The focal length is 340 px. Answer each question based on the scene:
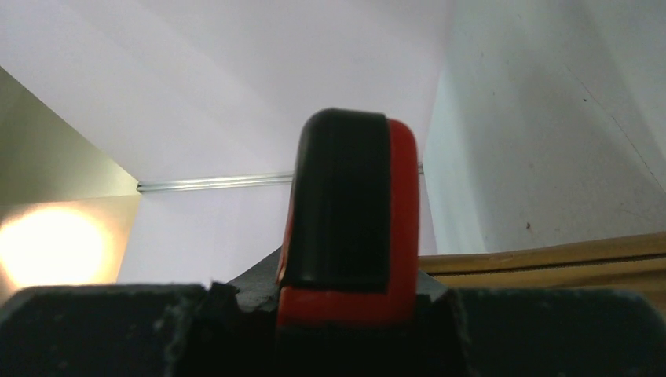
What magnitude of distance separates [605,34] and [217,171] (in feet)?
3.298

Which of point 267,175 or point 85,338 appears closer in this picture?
point 85,338

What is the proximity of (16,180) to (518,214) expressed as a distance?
68.63 inches

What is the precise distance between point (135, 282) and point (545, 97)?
1.083 meters

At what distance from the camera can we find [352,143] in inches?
2.72

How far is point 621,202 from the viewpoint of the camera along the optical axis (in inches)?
9.46

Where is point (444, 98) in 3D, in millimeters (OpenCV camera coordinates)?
(229, -190, 710)

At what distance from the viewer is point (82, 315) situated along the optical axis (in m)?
0.033

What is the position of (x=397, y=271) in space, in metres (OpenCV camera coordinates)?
(0.011, 0.015, 0.062)

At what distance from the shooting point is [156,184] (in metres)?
1.114

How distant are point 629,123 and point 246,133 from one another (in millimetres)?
821

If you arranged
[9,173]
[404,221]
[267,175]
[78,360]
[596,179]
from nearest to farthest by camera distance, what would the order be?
[78,360], [404,221], [596,179], [267,175], [9,173]

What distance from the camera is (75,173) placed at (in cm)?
134.0

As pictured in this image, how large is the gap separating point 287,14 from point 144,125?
0.506 m

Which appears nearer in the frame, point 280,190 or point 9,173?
point 280,190

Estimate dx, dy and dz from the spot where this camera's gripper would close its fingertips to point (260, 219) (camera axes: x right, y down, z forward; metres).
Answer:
(-0.233, 0.077, 0.896)

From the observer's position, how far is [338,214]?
0.064 m

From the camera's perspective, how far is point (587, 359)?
30mm

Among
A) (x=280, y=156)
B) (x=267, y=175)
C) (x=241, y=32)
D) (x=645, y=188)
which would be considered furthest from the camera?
(x=267, y=175)

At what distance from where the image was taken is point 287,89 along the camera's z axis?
0.779m

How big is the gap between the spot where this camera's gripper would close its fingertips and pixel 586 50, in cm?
26.8

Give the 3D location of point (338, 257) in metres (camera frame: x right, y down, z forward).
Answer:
(0.001, 0.012, 0.062)

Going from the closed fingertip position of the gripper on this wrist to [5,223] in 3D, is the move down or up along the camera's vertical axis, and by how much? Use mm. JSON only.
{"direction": "down", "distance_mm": 112}

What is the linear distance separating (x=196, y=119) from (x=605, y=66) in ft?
2.726

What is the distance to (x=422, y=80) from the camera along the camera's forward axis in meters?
0.758

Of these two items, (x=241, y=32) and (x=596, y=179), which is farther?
(x=241, y=32)

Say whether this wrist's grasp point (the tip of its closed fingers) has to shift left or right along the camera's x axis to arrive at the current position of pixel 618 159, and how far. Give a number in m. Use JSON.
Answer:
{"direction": "right", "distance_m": 0.205}
